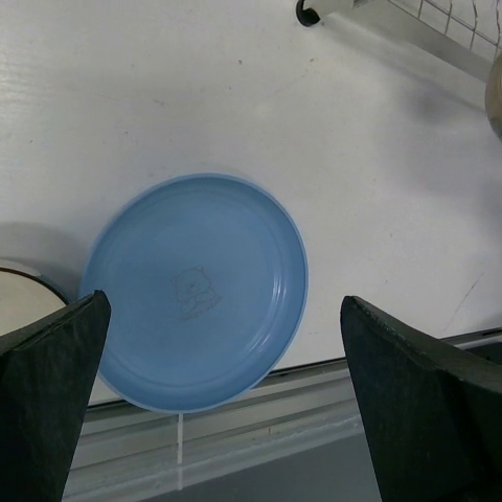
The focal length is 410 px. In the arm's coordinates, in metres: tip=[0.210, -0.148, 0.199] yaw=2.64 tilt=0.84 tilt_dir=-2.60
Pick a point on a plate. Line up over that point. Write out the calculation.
Plate: pixel (200, 267)
Going straight down, the gripper lands at: (115, 237)
Gap right in the image ≈ 0.072 m
Gap up in the image ≈ -0.031 m
Image right, in the arm's axes = (cos(yaw), sin(yaw)) = (cos(2.64), sin(2.64)) = (-0.877, 0.481)
Image up, in the arm's axes = (-sin(yaw), cos(yaw)) = (-0.481, -0.877)
Move = gap right × image right + gap up × image up = 0.072 × (-0.877, 0.481) + (-0.031) × (-0.481, -0.877) = (-0.048, 0.062) m
Goal = tip + move = (0.210, -0.148) + (-0.048, 0.062) = (0.162, -0.086) m
Distance to move = √((-0.048)² + 0.062²) = 0.078 m
Lined up before the move (within 0.02 m)? 0.078 ≥ 0.02, so no
